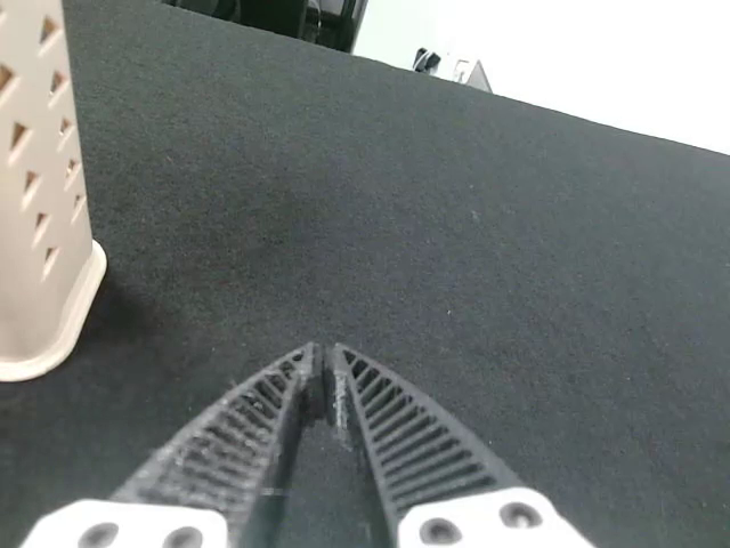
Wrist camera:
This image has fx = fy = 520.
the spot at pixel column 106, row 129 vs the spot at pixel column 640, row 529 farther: The spot at pixel column 106, row 129
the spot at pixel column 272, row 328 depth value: 23.6 cm
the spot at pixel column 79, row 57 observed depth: 32.4 cm
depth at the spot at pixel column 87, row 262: 22.6 cm
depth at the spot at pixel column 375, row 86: 41.0 cm
